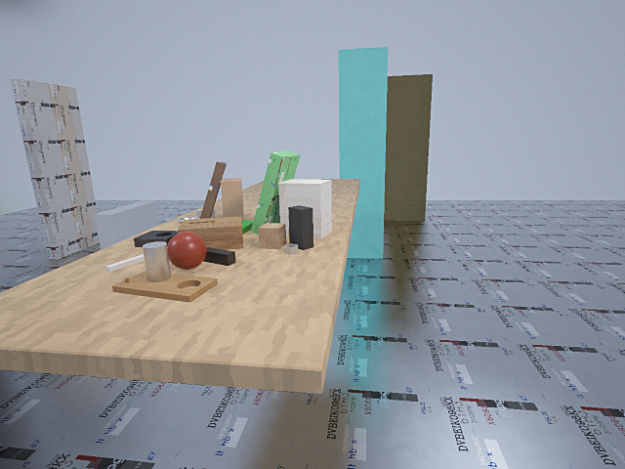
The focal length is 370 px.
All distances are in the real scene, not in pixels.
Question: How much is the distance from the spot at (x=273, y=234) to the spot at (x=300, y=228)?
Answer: 0.057 metres.

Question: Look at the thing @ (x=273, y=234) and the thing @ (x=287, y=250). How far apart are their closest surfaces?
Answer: 0.019 metres.

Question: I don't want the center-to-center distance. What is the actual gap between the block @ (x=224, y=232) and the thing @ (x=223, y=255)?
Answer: 0.044 metres.

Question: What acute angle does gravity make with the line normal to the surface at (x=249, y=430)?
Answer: 0 deg.

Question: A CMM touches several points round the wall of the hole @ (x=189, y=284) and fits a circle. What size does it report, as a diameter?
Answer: 0.035 metres.

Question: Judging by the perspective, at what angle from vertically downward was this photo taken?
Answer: 75 deg.

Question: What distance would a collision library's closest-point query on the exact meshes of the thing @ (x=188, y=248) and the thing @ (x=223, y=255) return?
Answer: 0.009 metres.

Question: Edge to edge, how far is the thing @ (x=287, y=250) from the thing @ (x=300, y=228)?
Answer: 0.010 metres.

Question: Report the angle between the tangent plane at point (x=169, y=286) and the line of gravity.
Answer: 90 deg.

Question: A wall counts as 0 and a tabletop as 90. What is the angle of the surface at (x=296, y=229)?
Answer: 0 deg.

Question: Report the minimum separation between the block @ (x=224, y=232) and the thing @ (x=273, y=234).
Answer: 0.034 metres.

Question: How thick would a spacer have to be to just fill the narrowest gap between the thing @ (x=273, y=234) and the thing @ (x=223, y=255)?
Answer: 0.092 metres.

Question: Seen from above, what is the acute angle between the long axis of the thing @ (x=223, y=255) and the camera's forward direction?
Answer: 61 deg.

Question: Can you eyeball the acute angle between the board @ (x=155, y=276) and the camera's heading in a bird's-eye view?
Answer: 71 deg.

